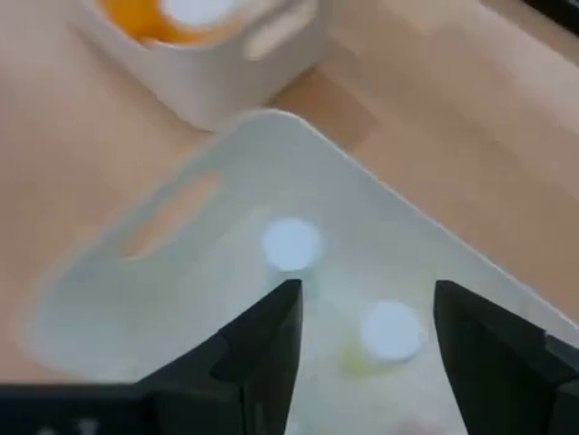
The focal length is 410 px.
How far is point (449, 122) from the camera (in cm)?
29.6
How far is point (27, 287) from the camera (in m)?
0.220
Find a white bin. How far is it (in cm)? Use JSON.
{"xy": [214, 79], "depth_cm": 23.0}
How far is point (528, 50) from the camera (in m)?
0.335
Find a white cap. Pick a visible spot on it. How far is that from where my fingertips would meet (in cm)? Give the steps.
Where the fingertips would meet: pixel (377, 294), depth ≈ 10.9 cm
White cap: pixel (392, 331), depth ≈ 22.1 cm
Ahead = object depth − fingertip depth = 22.1 − 10.9 = 11.2 cm
Right of the fingertips ≈ 1.9 cm
Down from the fingertips ≈ 3.9 cm
Straight-line distance = √(ahead² + right² + down²) = √(11.2² + 1.9² + 3.9²) = 12.0 cm
